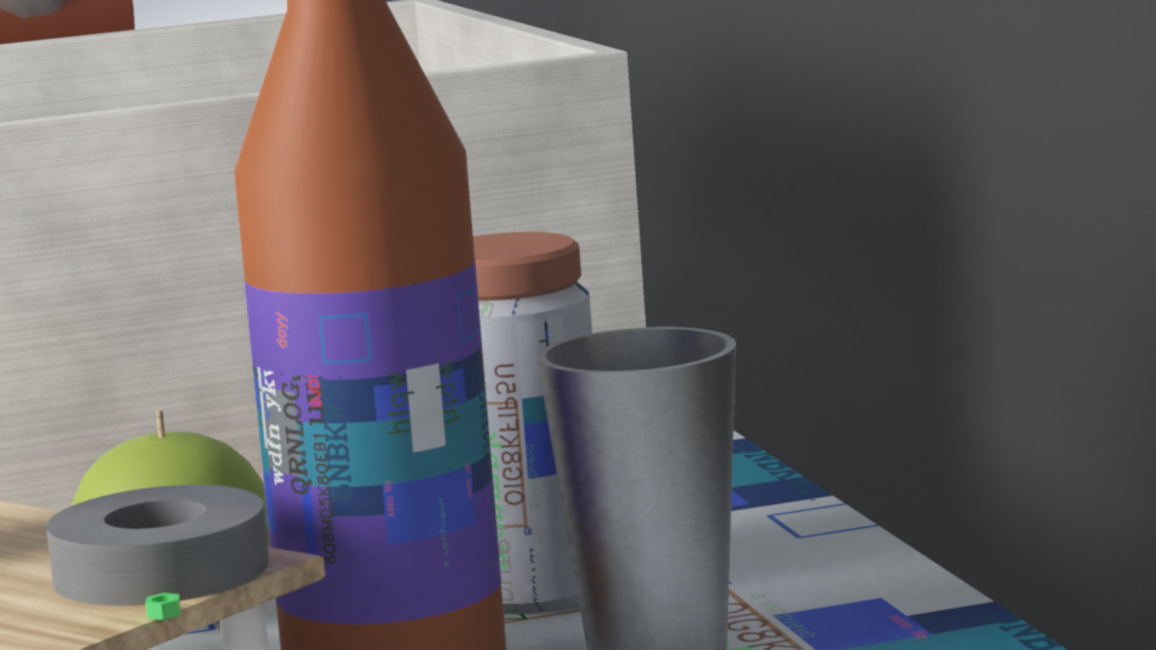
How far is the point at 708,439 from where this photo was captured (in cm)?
101.6

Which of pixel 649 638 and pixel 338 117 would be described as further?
pixel 649 638

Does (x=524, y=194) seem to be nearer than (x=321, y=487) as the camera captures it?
No

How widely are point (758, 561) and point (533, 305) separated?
146 millimetres

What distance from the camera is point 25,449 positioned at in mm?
1279

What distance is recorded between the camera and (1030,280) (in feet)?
4.618

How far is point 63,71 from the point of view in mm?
1547

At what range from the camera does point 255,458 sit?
131.3cm

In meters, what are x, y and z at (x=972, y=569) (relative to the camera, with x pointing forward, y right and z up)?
(1.522, 0.196, -0.121)

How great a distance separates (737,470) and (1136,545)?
18.4 cm

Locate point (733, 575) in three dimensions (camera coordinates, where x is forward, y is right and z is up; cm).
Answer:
(115.1, 5.9, -9.4)

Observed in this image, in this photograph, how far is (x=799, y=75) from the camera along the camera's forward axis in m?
1.669

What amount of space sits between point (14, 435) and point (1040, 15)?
0.485 meters

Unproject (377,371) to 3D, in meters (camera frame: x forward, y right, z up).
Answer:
(0.976, -0.064, -0.015)

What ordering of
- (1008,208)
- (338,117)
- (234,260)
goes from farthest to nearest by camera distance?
(1008,208) → (234,260) → (338,117)

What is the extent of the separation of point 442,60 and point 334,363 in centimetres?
61.2

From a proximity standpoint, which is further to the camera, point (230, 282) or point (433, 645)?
point (230, 282)

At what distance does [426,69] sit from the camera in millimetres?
1599

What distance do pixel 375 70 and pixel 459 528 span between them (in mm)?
152

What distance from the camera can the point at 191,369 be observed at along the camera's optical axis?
129.7 cm

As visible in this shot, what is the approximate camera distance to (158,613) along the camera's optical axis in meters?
0.913

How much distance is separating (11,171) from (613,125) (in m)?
0.264

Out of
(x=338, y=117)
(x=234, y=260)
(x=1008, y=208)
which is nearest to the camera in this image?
(x=338, y=117)
